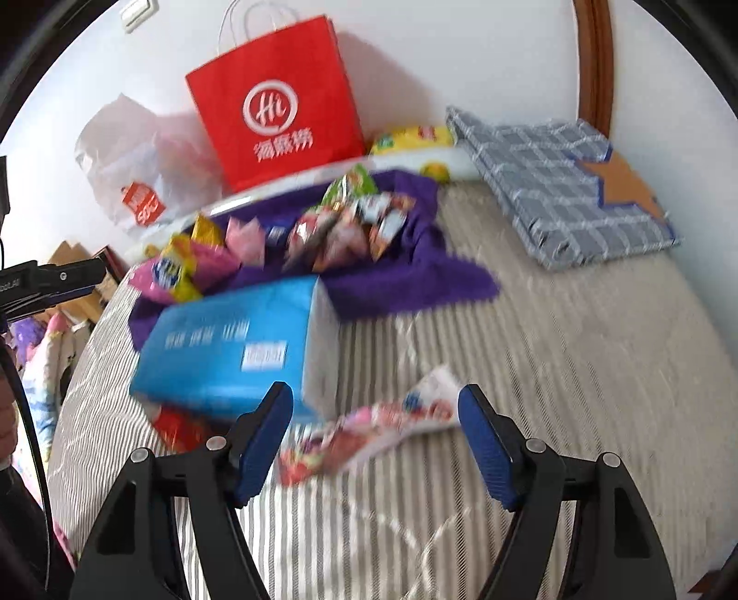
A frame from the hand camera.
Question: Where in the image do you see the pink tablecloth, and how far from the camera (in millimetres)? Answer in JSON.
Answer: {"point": null, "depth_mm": null}

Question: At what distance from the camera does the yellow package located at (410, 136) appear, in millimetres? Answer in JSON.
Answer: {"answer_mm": 385}

